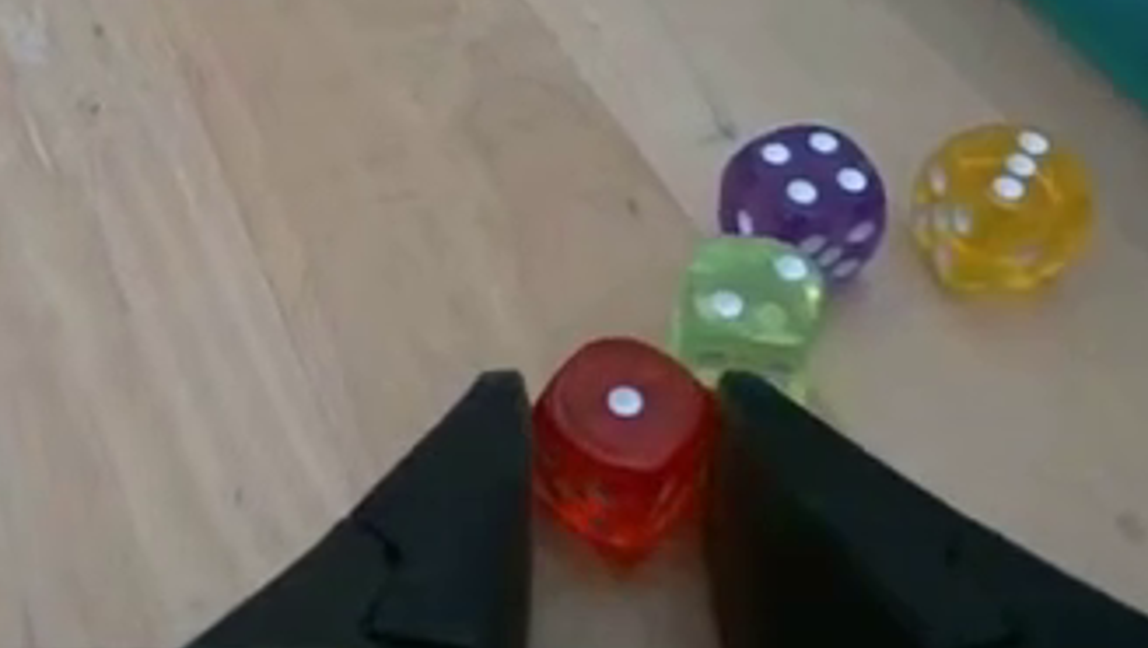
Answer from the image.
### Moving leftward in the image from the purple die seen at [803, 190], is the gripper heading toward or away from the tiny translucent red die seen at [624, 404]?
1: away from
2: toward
2

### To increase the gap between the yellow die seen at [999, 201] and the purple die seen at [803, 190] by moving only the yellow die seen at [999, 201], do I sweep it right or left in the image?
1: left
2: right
2

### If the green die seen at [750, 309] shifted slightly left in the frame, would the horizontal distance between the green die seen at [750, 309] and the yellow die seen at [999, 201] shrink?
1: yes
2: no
2

